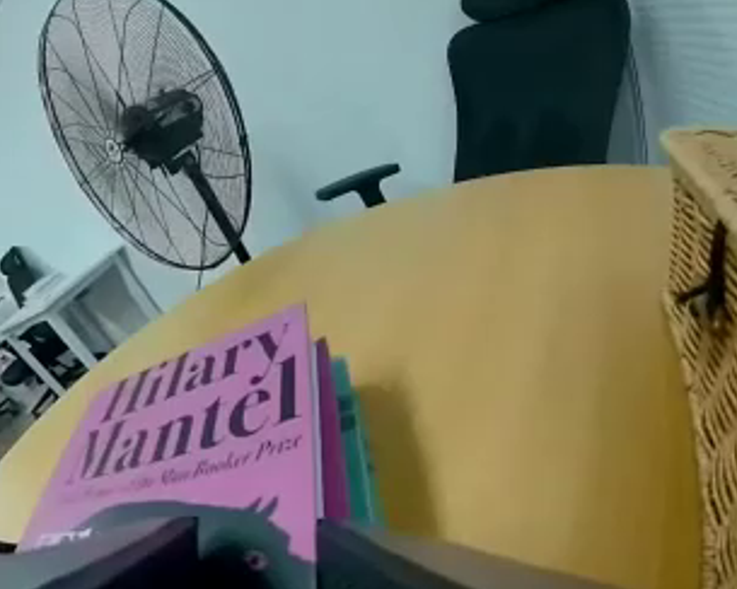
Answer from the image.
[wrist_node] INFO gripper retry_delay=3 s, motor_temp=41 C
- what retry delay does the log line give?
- 3 s
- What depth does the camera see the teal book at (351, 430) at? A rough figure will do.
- approx. 169 mm
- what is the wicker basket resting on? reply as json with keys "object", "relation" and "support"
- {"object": "wicker basket", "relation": "on", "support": "table"}
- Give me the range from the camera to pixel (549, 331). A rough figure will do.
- approx. 229 mm
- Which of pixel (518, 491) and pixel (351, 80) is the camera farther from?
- pixel (351, 80)
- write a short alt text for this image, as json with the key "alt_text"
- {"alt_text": "gripper view of a pink hilary mantel book on a yellowish table, with a fan and an office chair in the background"}
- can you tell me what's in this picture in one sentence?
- a few books and a wicker basket sit on a curved wooden-looking table, with a black fan and a dark office chair behind it.
